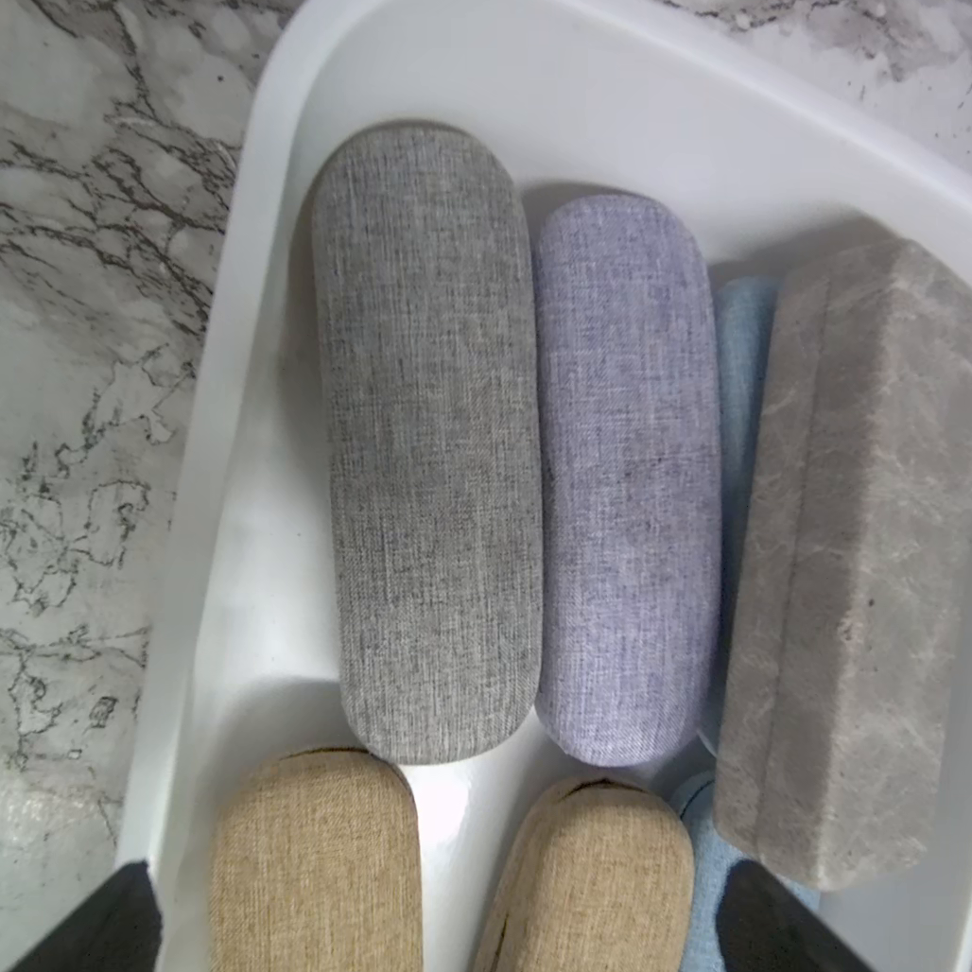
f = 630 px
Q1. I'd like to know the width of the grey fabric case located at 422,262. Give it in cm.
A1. I'd estimate 5.5 cm.

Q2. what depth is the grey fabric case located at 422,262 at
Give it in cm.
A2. About 15.5 cm from the camera.

